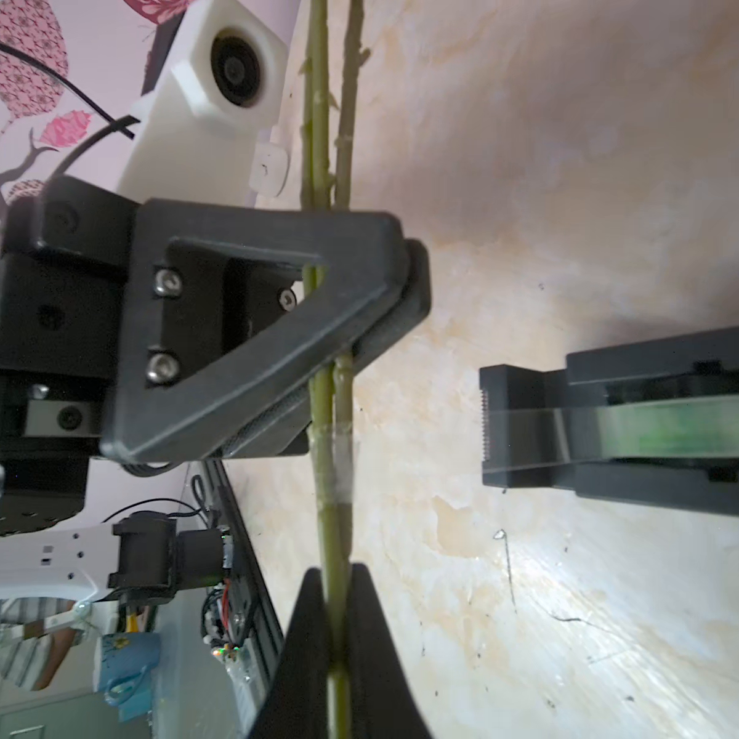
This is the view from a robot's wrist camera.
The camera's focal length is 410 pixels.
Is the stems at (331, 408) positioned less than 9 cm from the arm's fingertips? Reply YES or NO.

YES

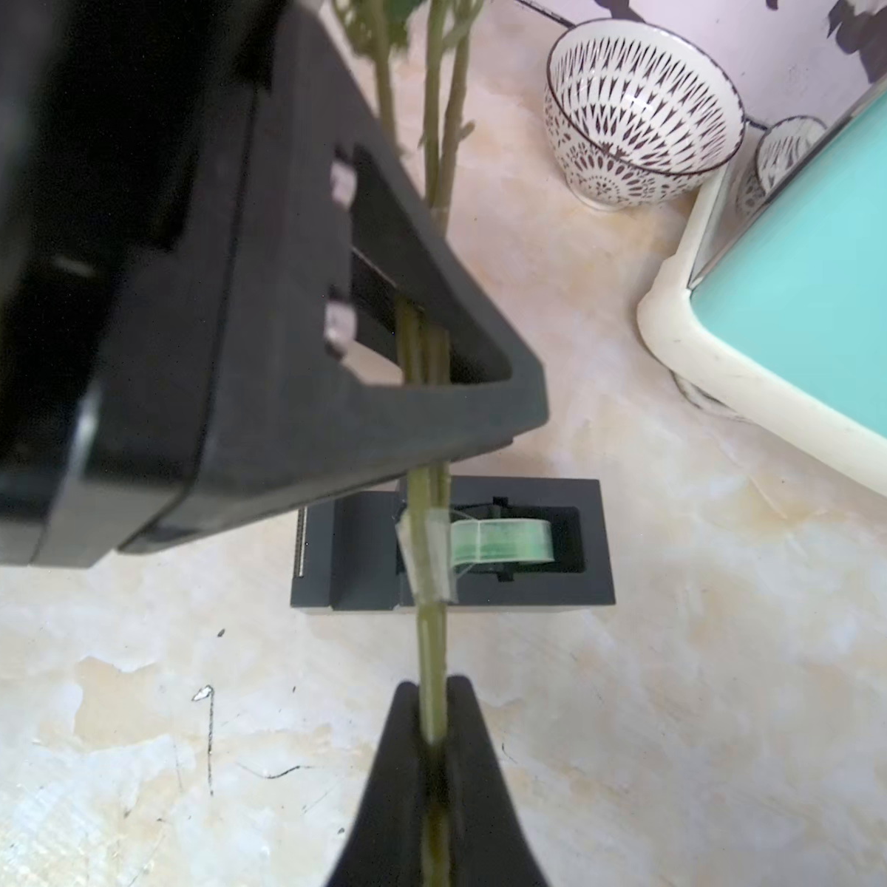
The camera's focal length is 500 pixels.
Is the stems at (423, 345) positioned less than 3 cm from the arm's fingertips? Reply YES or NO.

NO

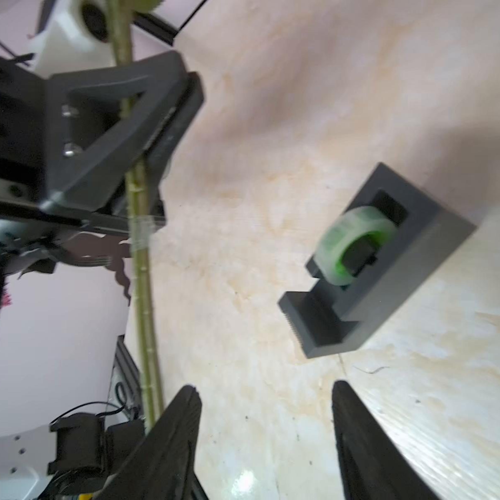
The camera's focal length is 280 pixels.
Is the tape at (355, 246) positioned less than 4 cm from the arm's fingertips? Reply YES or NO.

NO

